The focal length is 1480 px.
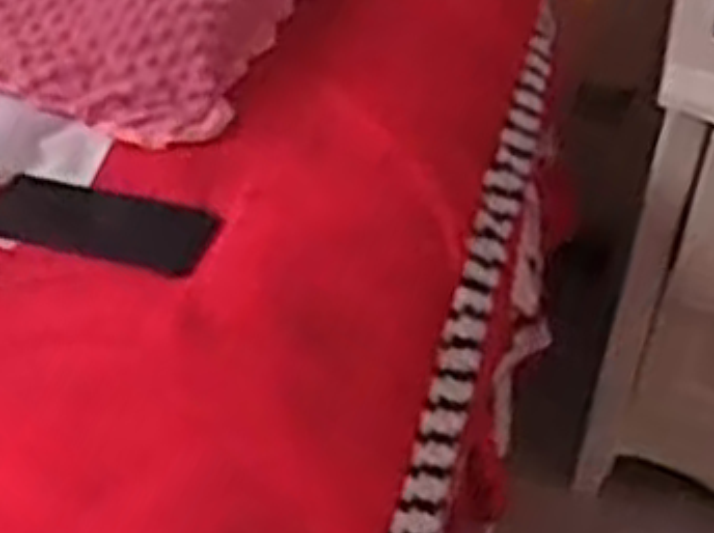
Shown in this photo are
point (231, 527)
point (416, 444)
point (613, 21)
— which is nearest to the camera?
point (231, 527)

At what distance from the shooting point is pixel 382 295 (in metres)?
1.017

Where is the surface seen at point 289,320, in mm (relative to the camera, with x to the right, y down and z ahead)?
(-45, 36, 982)

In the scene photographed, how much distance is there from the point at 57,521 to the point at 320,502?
0.518ft

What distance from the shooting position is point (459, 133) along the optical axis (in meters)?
1.188

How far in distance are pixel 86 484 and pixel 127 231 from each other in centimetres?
25.5

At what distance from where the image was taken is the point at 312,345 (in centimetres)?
96.5

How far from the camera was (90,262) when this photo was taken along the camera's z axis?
101.3 cm

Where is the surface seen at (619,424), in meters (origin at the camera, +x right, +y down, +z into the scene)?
(0.249, 0.150, 1.443)

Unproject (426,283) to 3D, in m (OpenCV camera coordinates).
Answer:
(0.048, 0.011, 1.040)

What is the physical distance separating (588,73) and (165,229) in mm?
586

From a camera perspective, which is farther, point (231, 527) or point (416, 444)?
point (416, 444)

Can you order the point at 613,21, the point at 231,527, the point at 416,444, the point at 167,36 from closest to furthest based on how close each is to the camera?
the point at 231,527
the point at 416,444
the point at 167,36
the point at 613,21

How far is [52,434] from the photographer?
2.914ft

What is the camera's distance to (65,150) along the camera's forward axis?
1122mm

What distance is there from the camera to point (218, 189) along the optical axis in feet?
3.530

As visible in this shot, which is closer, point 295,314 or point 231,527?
point 231,527

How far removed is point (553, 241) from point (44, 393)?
0.721 m

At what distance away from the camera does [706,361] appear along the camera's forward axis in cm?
135.9

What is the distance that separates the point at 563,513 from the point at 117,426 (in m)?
0.704

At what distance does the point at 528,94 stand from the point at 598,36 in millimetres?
207

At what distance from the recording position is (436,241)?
1071 millimetres

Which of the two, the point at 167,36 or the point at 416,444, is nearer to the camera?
the point at 416,444
